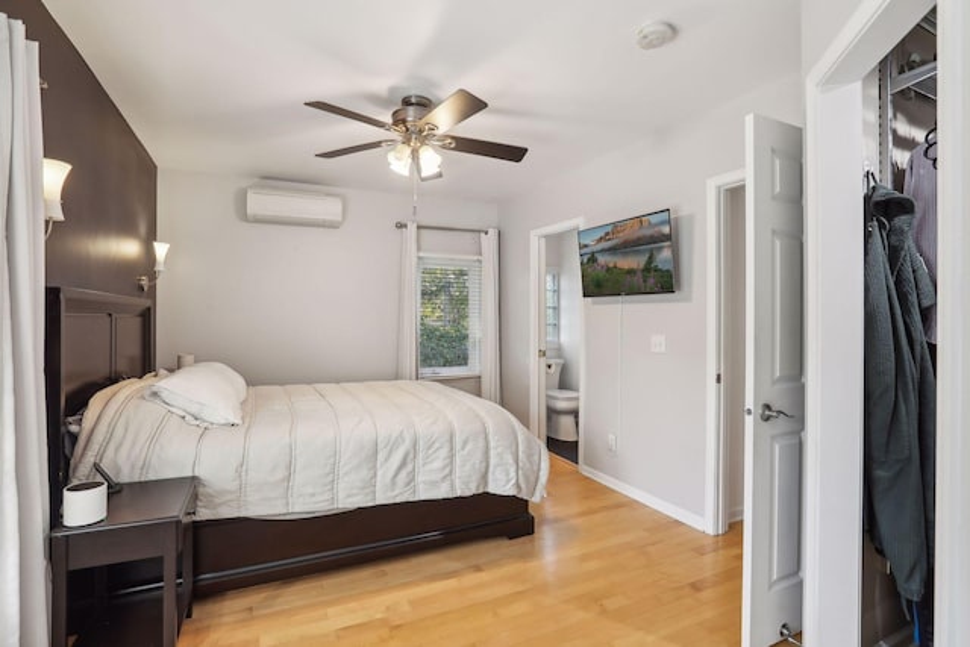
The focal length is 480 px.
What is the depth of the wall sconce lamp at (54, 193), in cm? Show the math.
Edges: (47, 158), (47, 238)
True span ≈ 28.2 cm
Span in the image = 238 − 158 = 80 px
Distance from the camera = focal length × true span ÷ span in the image = 480 × 28.2 ÷ 80 = 169.2 cm
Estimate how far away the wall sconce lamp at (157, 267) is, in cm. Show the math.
Edges: (164, 241), (143, 292)
True span ≈ 39.1 cm
Span in the image = √((164 − 143)² + (292 − 241)²) = 55 px
Distance from the camera = focal length × true span ÷ span in the image = 480 × 39.1 ÷ 55 = 341.2 cm
